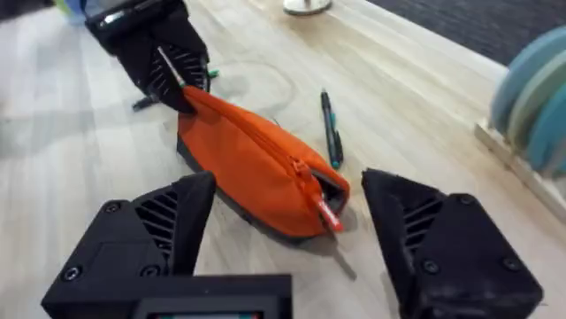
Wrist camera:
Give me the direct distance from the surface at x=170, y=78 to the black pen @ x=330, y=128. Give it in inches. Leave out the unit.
7.7
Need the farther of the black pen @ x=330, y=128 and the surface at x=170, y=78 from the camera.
black pen @ x=330, y=128
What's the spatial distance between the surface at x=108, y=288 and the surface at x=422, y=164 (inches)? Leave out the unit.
12.9
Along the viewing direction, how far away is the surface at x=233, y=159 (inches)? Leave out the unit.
12.2
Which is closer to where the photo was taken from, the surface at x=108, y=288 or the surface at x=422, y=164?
surface at x=108, y=288
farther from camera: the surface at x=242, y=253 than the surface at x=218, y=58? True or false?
false
